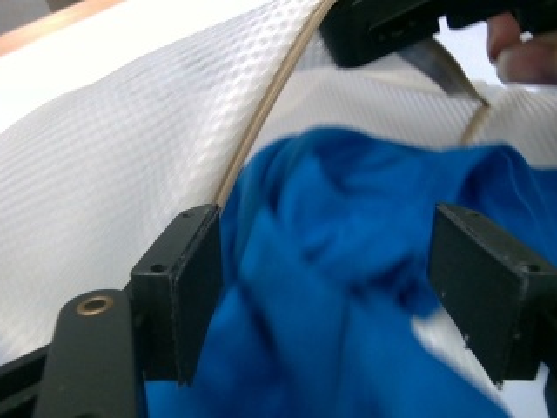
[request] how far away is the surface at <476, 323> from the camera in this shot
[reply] About 3.2in.
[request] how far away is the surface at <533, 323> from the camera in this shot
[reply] About 2.7in.
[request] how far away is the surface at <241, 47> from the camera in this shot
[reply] About 5.3in.
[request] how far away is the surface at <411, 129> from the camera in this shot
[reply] About 9.7in.
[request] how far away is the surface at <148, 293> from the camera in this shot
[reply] About 2.8in.
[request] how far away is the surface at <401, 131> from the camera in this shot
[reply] About 9.7in.
